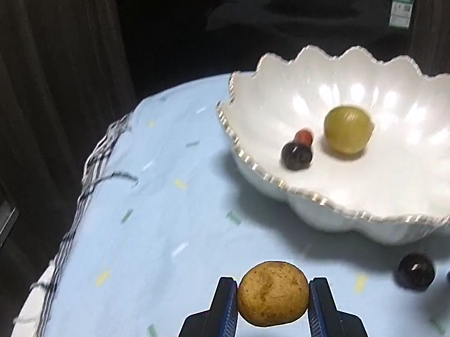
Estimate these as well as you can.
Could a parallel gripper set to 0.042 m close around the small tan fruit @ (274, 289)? yes
